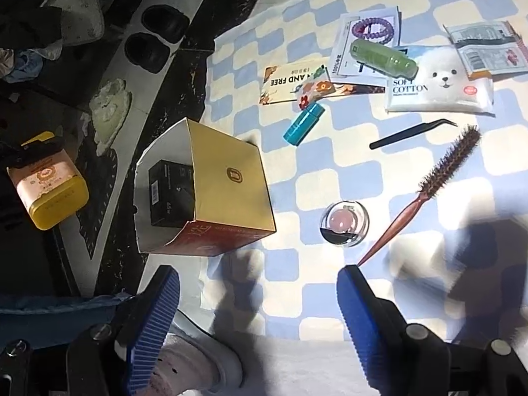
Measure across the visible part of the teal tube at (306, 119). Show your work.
Physical size ≈ 7.3 cm
Edges: (287, 142), (320, 104)
Size in pixels = √((320 - 287)² + (142 - 104)²) = 50 px
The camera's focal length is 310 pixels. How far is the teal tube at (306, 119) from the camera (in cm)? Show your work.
Distance from the camera = focal length · physical size / size in pixels = 310 · 7.3 / 50 = 45.3 cm
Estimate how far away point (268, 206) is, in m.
0.454
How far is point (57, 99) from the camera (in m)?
1.118
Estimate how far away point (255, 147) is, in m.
0.489
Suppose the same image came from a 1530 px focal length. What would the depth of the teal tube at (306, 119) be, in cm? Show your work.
Distance from the camera = focal length · physical size / size in pixels = 1530 · 7.3 / 50 = 223.4 cm
